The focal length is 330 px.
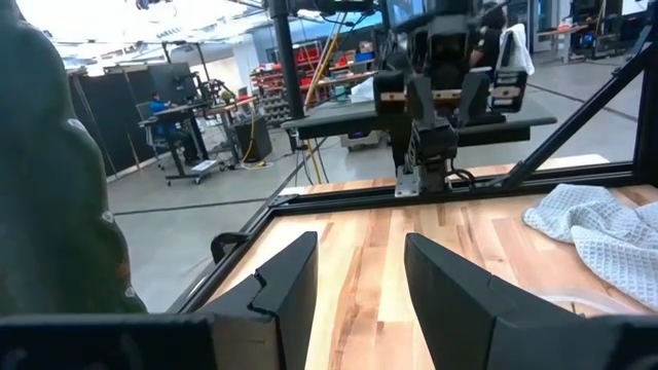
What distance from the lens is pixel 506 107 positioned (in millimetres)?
425

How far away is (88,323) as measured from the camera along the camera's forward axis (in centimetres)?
3.5

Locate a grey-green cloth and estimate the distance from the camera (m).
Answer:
(595, 226), 0.657 m

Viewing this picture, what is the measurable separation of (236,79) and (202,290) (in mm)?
5595

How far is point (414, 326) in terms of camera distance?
0.514 metres

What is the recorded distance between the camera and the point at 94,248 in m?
0.146

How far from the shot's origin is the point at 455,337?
0.072 meters

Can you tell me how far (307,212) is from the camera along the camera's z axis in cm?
101.4

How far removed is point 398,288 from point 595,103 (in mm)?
664

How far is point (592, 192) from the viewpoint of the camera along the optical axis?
0.745 meters

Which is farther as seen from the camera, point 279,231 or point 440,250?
point 279,231

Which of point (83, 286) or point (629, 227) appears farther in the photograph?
point (629, 227)

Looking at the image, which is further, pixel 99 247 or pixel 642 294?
pixel 642 294

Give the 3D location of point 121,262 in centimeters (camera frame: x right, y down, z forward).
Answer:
(-9.7, 3.5, 15.3)

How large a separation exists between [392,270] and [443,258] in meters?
0.603

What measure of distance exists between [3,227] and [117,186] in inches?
237.76

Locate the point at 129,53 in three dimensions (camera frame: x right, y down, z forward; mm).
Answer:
(-3098, -2048, 5038)

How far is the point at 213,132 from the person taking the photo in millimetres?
5606
